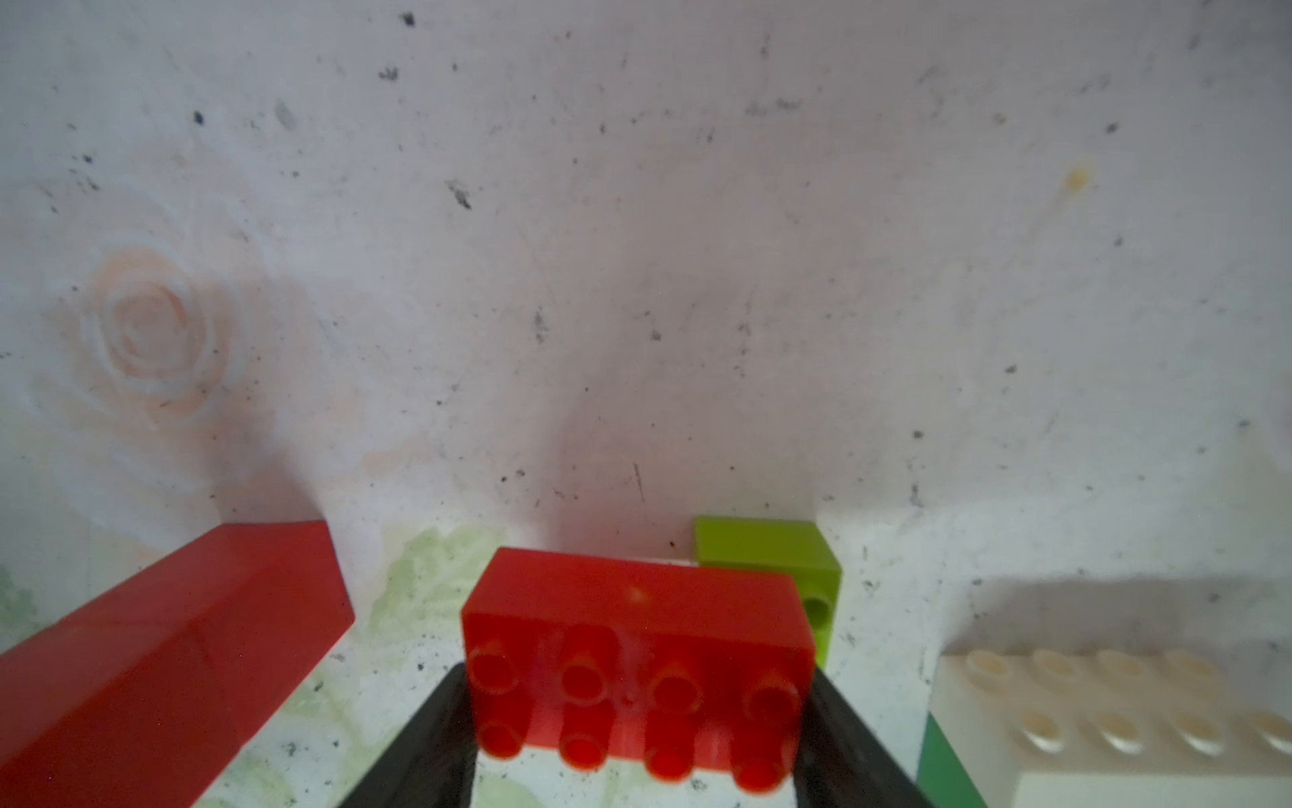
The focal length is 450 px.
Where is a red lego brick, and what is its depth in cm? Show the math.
Position in the image: (653, 663)
Endpoints: (465, 654), (809, 687)
Span in the image = √((809 − 465)² + (687 − 654)²) = 346 px
True span ≈ 6.1 cm
Depth = focal length × true span / span in the image = 450 × 6.1 / 346 = 7.9 cm
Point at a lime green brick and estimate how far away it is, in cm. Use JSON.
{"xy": [764, 545], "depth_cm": 10.9}
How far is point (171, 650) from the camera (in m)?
0.091
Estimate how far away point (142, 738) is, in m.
0.084
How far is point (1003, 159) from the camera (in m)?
0.092
